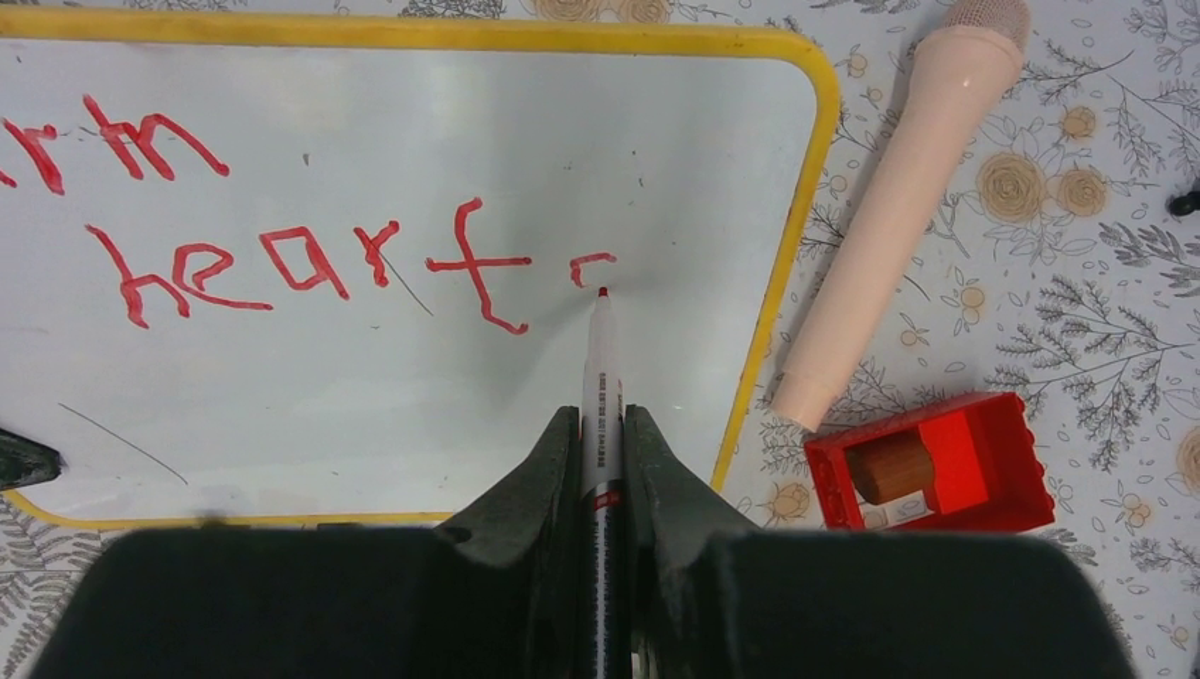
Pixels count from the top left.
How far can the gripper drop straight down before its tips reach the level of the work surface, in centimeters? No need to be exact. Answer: 16 centimetres.
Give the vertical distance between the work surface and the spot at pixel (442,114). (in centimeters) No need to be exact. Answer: 16 centimetres.
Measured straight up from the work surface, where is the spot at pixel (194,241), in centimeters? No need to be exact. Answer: 14 centimetres.
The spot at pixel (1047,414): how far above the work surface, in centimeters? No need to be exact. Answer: 0 centimetres.
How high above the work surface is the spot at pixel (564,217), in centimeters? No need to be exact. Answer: 14 centimetres.
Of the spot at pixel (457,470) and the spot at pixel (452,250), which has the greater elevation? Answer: The spot at pixel (452,250).
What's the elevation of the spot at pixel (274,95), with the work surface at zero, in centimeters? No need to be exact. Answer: 17 centimetres.
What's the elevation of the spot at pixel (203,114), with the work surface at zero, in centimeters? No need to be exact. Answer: 17 centimetres.
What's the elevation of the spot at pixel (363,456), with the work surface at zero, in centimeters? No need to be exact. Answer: 6 centimetres.
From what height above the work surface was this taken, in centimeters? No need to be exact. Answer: 31 centimetres.
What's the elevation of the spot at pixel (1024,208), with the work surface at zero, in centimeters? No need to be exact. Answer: 0 centimetres.
